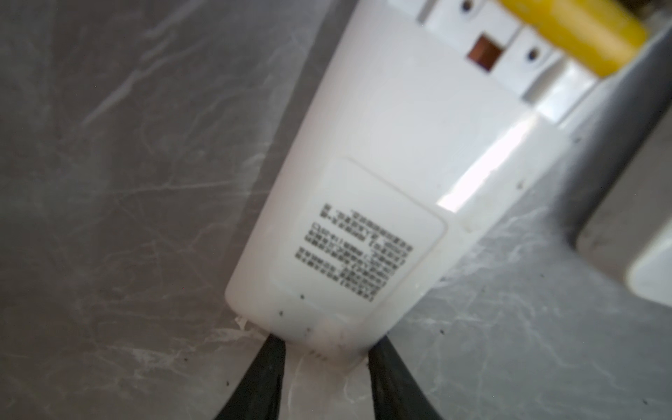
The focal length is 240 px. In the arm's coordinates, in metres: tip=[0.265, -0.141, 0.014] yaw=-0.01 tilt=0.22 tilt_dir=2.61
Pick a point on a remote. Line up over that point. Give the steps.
Remote: at (363, 182)
Going straight down, the gripper lands at: (327, 331)
Gap right in the image: about 0.011 m
Gap up in the image: about 0.065 m
Image right, in the arm's axes = (cos(yaw), sin(yaw)) = (cos(-0.01), sin(-0.01)) = (1.000, -0.010)
Image up, in the arm's axes = (-sin(yaw), cos(yaw)) = (0.010, 1.000)
Move = gap right * image right + gap up * image up = 0.011 * (1.000, -0.010) + 0.065 * (0.010, 1.000) = (0.012, 0.065) m
New position = tip + move = (0.265, -0.141) + (0.012, 0.065) = (0.277, -0.076) m
Length of the move = sqrt(0.012^2 + 0.065^2) = 0.066 m
Already lined up (within 0.02 m)? 0.066 >= 0.02, so no
